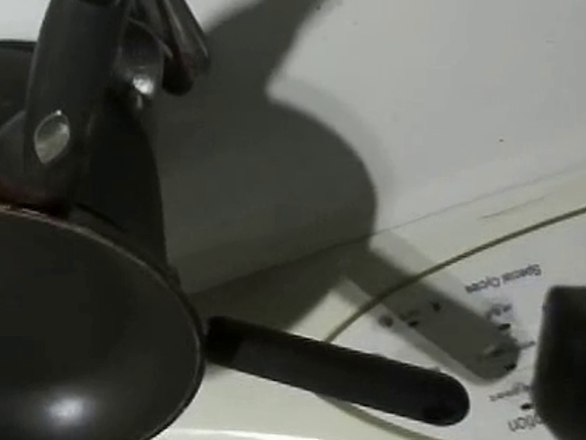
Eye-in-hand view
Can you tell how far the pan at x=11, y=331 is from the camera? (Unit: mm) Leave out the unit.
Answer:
508
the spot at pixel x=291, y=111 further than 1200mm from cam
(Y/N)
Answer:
N
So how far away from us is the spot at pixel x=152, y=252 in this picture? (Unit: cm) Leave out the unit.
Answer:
46.2
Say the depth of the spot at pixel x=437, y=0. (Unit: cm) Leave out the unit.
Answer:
54.4
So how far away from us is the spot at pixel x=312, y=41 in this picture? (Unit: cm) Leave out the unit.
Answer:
55.2
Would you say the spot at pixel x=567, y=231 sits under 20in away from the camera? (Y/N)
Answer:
N
